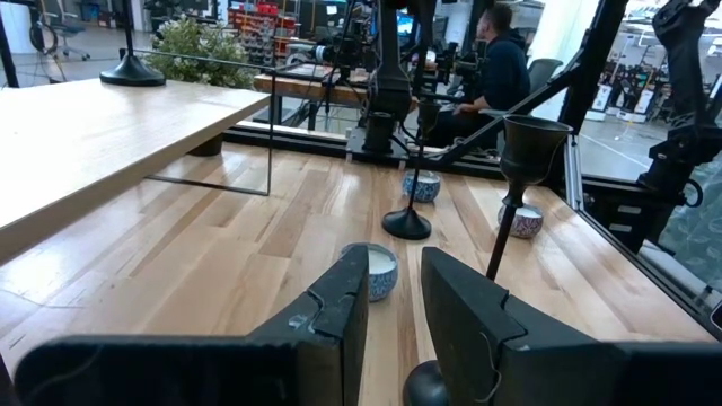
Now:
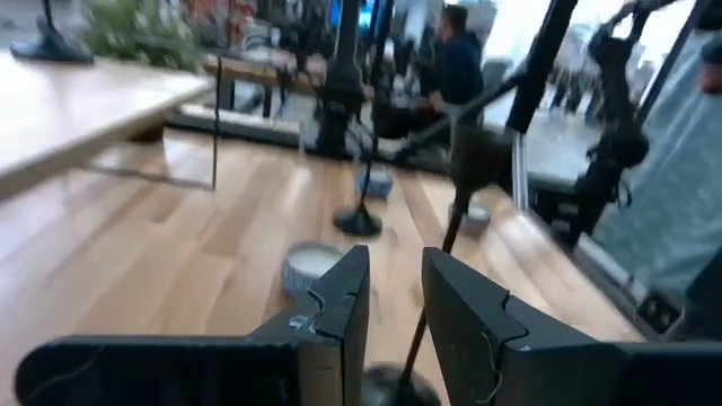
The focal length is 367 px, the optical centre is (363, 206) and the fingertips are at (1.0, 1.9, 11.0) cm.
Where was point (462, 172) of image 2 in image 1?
[514, 165]
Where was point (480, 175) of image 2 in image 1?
[534, 168]
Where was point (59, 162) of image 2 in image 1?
[134, 174]
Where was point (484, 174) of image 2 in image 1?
[539, 167]
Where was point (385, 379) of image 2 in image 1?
[438, 374]
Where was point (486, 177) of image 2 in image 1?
[541, 172]
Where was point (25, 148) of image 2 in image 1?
[107, 161]
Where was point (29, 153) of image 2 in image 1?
[110, 166]
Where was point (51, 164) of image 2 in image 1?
[127, 175]
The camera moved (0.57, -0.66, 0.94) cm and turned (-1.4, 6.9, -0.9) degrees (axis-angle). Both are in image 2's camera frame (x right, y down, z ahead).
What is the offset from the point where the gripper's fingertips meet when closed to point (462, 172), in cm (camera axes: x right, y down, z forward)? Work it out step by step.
Same point in image 1: (514, 165)
Lens distortion: small
Corrected for the turn = (514, 165) rotated by (1.4, -6.9, 0.9) degrees = (466, 160)
Shift in y = 160 − 172 = -12 px
Pixels from centre = 160 − 206 = -46 px
Depth = (focal length × move down − pixels from centre × move ahead) ÷ shift = (367 × (-0.66) − (-46) × 0.94) ÷ (-12) = (-242.22 − (-43.24)) ÷ (-12) = -198.98 ÷ (-12) = 16.6 cm
Right of the camera = (x − centre x) × depth ÷ focal length = (462 − 363) × 16.6 ÷ 367 = 4.5 cm
Down from the camera = (y − centre y) × depth ÷ focal length = (172 − 206) × 16.6 ÷ 367 = -1.5 cm
From the fingertips = (right, down, depth) − fingertips = (4.5, -1.5, 16.6) − (1.0, 1.9, 11.0) = (3.5, -3.4, 5.6) cm
Would closing now pinch that exact spot? no
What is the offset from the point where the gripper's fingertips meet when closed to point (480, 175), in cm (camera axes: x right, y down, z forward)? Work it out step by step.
Same point in image 1: (534, 168)
Lens distortion: small
Corrected for the turn = (534, 168) rotated by (1.4, -6.9, 0.9) degrees = (484, 163)
Shift in y = 163 − 175 = -12 px
Pixels from centre = 163 − 206 = -43 px
Depth = (focal length × move down − pixels from centre × move ahead) ÷ shift = (367 × (-0.66) − (-43) × 0.94) ÷ (-12) = (-242.22 − (-40.42)) ÷ (-12) = -201.8 ÷ (-12) = 16.8 cm
Right of the camera = (x − centre x) × depth ÷ focal length = (480 − 363) × 16.8 ÷ 367 = 5.4 cm
Down from the camera = (y − centre y) × depth ÷ focal length = (175 − 206) × 16.8 ÷ 367 = -1.4 cm
From the fingertips = (right, down, depth) − fingertips = (5.4, -1.4, 16.8) − (1.0, 1.9, 11.0) = (4.4, -3.3, 5.8) cm
Would closing now pinch that exact spot? no
